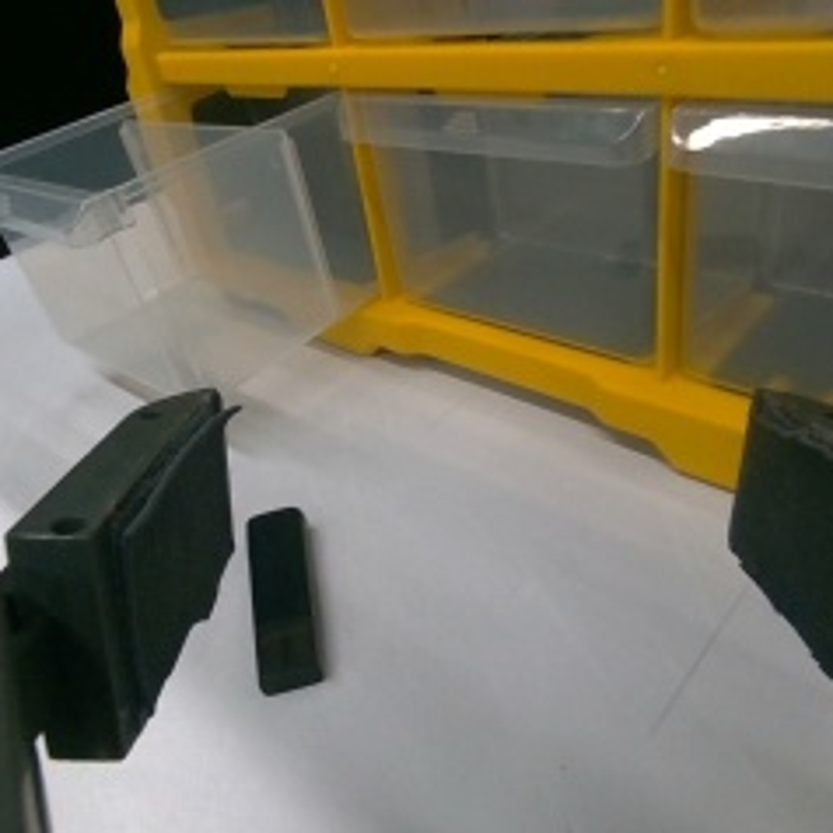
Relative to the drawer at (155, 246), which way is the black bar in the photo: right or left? Right.
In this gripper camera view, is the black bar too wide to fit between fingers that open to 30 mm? No.
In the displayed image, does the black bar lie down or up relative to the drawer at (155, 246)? Down.
